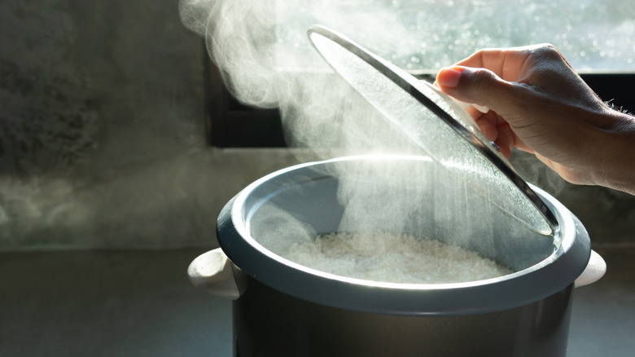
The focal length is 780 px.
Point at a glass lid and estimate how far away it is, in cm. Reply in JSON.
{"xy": [435, 128], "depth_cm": 62.9}
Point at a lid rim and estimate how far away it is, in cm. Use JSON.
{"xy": [436, 110], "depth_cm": 55.6}
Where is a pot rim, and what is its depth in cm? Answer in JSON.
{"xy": [402, 292], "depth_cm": 54.1}
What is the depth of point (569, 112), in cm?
65.3
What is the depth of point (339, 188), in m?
0.813
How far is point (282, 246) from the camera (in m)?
0.791
